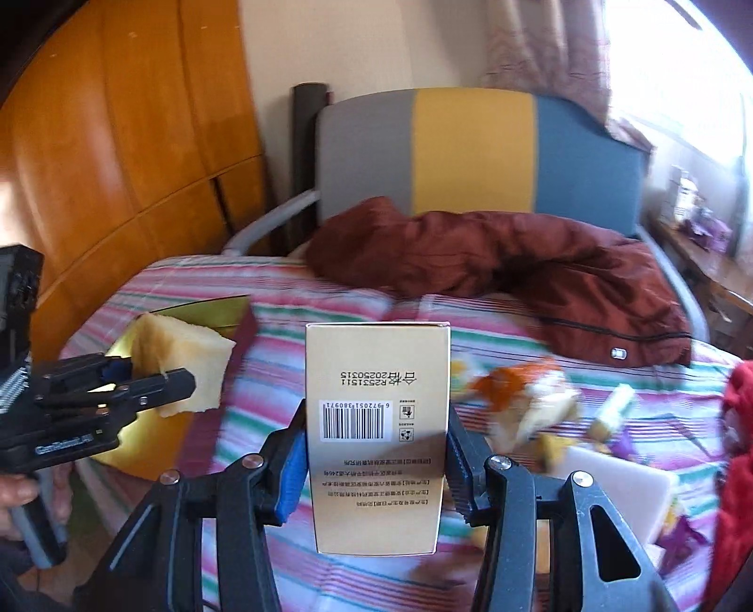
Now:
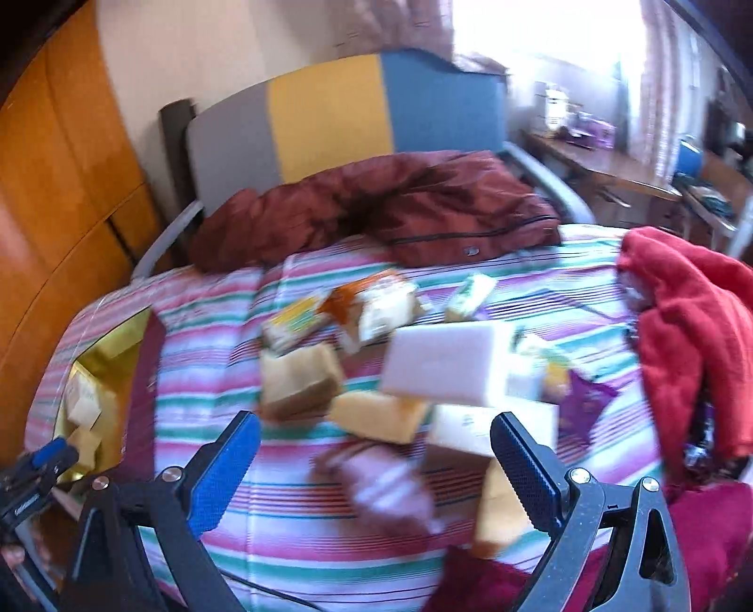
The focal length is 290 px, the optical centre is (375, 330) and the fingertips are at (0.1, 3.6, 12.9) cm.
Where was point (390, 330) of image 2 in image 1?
[541, 429]
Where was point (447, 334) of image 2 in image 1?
[623, 473]
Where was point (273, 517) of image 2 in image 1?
[354, 604]
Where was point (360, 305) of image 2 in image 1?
[527, 400]
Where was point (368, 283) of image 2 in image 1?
[536, 374]
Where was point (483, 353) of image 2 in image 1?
[652, 505]
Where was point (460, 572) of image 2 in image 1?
out of view
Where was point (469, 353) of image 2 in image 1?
[639, 501]
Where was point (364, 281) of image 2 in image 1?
[531, 368]
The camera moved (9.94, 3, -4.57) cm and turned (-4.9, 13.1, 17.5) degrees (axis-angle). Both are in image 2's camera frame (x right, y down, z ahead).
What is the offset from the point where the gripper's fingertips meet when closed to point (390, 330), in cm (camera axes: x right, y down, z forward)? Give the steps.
Match in image 1: (541, 429)
Lens distortion: too large to triangulate
Depth ≈ 30.4 cm
Right of the camera = (x − centre x) × depth ÷ focal length = (390 − 375) × 30.4 ÷ 290 = 1.6 cm
Down from the camera = (y − centre y) × depth ÷ focal length = (330 − 330) × 30.4 ÷ 290 = 0.0 cm
Offset = (right, down, depth) − fingertips = (1.6, 0.0, 30.4) − (0.1, 3.6, 12.9) = (1.5, -3.6, 17.5) cm
Between the fingers? no
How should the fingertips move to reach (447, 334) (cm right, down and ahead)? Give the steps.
Match in image 1: (623, 473)
Lens distortion: too large to triangulate
Depth ≈ 20.7 cm
Right of the camera ≈ 5.3 cm
Down from the camera ≈ 0.3 cm
Offset = (right, down, depth) − fingertips = (5.3, 0.3, 20.7) − (0.1, 3.6, 12.9) = (5.2, -3.3, 7.8) cm
Between the fingers? no
